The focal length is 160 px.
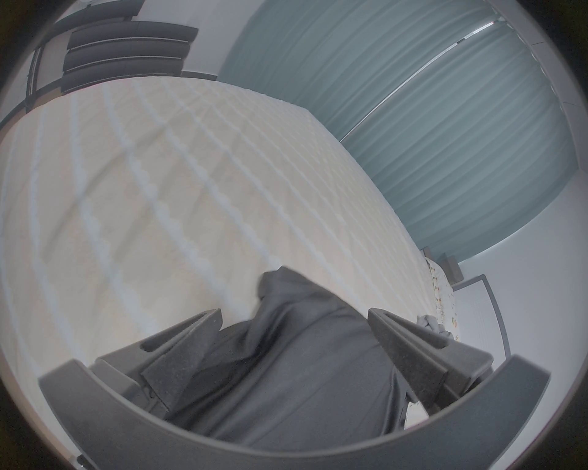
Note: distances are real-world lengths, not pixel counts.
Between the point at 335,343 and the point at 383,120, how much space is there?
1435 millimetres

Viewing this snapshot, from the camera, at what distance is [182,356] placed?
0.164 ft

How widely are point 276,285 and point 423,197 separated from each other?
1509 mm

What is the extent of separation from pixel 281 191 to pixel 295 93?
4.662 ft

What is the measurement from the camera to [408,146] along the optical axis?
972mm

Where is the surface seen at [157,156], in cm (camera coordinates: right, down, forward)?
(-18.8, -10.7, 16.4)

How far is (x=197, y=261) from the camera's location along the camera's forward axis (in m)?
0.15

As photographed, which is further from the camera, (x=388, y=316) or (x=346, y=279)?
(x=346, y=279)

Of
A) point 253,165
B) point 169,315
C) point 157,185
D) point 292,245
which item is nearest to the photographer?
point 169,315

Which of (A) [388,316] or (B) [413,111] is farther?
(B) [413,111]

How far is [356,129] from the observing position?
1092mm

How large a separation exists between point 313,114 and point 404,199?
3.531 ft

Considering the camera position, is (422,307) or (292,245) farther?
(422,307)

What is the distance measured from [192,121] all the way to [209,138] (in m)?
0.06

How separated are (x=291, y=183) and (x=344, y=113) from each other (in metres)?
1.21

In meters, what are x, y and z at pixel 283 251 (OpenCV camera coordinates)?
(-0.014, 0.025, 0.228)

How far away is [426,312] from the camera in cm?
54.0

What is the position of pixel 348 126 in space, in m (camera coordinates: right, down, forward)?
(0.449, -0.879, 1.102)

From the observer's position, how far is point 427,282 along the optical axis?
761mm

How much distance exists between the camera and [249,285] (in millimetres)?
174

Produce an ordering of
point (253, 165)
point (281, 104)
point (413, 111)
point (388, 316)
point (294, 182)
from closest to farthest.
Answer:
point (388, 316) → point (253, 165) → point (294, 182) → point (281, 104) → point (413, 111)

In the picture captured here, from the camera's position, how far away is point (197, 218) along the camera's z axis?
170 millimetres

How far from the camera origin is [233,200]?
0.21 meters
